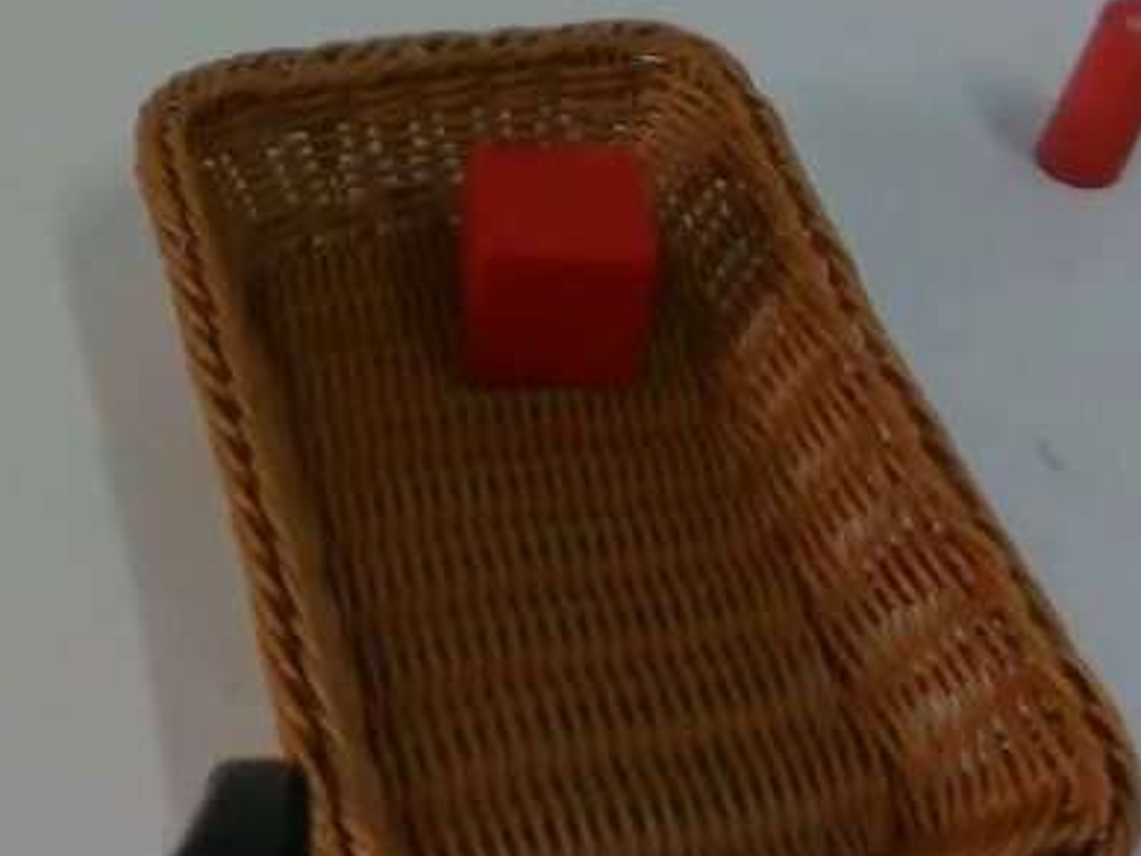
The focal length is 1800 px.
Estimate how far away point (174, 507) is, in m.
0.513
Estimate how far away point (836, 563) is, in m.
0.478
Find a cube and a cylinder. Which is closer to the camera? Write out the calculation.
Cube: pixel (557, 263), depth: about 48.7 cm
Cylinder: pixel (1110, 92), depth: about 58.7 cm
Depths: 48.7 < 58.7
Closer to the camera: cube
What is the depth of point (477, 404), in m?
0.522
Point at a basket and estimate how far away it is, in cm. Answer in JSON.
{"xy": [192, 322], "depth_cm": 47.1}
